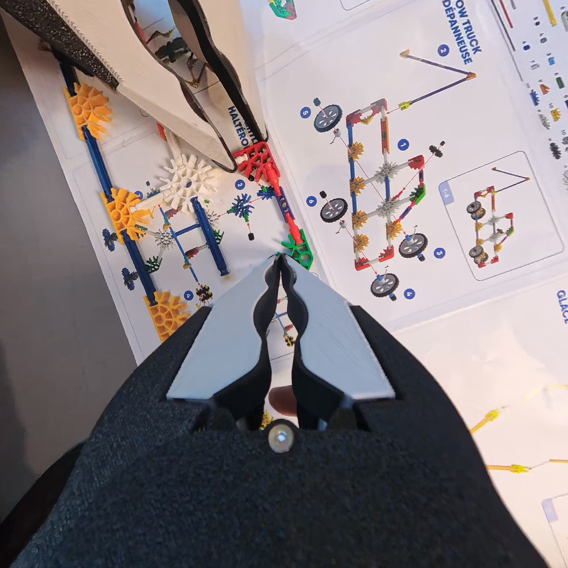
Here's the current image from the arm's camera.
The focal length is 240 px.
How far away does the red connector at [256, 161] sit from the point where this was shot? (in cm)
Around 15.7 cm.

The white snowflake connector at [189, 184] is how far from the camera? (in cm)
Around 16.2 cm.

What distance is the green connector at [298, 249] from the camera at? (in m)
Around 0.155 m.

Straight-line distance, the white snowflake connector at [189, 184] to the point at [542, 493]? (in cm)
Around 29.7 cm.

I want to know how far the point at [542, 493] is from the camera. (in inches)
Around 5.8 in.

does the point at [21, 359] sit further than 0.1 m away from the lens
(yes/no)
Yes.

